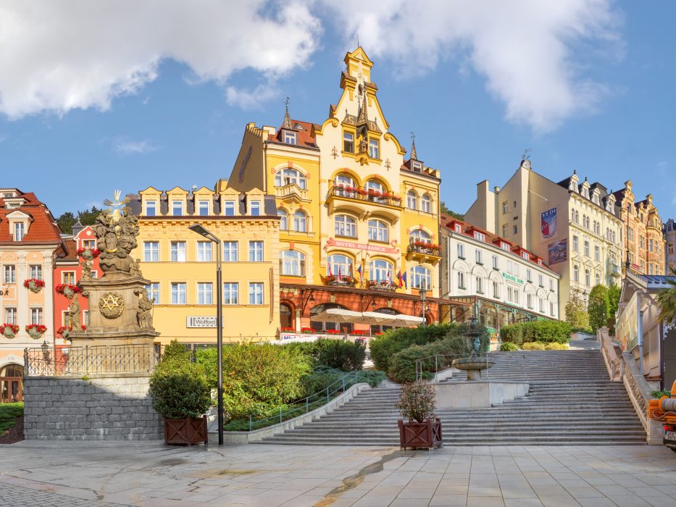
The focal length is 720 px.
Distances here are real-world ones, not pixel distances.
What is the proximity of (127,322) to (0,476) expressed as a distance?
11.1 m

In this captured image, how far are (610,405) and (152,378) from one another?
15098 millimetres

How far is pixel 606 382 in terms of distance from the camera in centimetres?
2602

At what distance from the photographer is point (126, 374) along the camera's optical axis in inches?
992

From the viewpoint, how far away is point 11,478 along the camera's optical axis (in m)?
15.2

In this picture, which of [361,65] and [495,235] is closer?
[361,65]

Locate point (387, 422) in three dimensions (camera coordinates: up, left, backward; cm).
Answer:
(-535, -156, -2280)

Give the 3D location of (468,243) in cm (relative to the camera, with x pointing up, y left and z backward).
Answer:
(79, -1050, -5819)

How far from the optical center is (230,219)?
144 ft

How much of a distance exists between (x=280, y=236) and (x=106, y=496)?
35.2 m

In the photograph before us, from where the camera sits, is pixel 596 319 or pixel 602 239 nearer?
pixel 596 319

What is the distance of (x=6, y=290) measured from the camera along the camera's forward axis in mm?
48021

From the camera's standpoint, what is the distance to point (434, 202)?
55.8 meters

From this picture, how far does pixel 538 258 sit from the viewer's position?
68847 millimetres

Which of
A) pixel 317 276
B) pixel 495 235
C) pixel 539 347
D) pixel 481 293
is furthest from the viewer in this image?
pixel 495 235

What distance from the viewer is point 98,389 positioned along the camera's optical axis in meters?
25.0

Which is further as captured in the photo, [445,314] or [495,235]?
[495,235]

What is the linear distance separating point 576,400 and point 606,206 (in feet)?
191

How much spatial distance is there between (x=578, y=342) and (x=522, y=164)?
1090 inches

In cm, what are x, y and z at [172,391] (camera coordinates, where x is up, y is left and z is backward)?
(-429, 513, -2230)

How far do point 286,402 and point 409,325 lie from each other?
2370cm

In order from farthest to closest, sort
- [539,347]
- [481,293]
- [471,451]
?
1. [481,293]
2. [539,347]
3. [471,451]

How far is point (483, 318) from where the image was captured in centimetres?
5637
